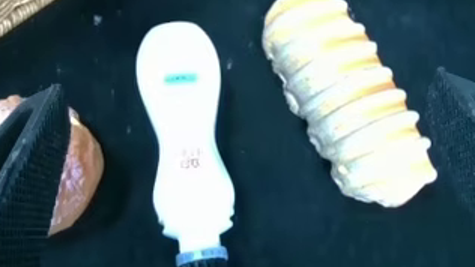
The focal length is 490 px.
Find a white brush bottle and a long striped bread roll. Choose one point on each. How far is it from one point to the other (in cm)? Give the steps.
White brush bottle: pixel (179, 66), depth ≈ 27.4 cm
Long striped bread roll: pixel (343, 95), depth ≈ 27.8 cm
Gap across the image ≈ 9.5 cm
Depth gap = 27.8 - 27.4 = 0.4 cm
Straight-line distance = √(gap across the image² + depth gap²) = √(9.5² + 0.4²) = 9.5 cm
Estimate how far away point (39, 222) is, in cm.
10.3
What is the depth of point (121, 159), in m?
0.285
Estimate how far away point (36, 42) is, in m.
0.309
